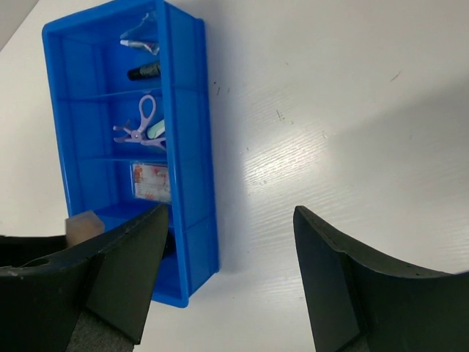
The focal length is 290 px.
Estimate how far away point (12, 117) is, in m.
0.566
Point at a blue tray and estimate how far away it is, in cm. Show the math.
Location: (95, 98)
Endpoints: (60, 159), (210, 149)
Apparent size = sqrt((210 - 60)^2 + (159 - 149)^2) = 150 px
Real size: about 20.4 cm
Distance = focal length * real size / apparent size = 290 * 20.4 / 150 = 39.4 cm
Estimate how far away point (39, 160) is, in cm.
55.1
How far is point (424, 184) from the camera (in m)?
0.279
